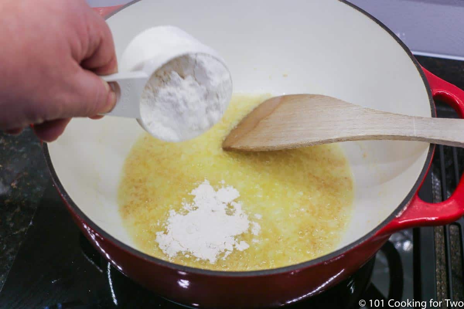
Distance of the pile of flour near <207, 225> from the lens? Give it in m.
0.422

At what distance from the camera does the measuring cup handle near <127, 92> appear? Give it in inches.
13.0

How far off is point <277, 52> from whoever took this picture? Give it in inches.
21.0

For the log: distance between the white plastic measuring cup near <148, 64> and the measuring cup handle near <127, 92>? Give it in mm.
25

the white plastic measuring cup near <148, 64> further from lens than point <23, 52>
Yes

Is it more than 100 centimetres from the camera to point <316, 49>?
No

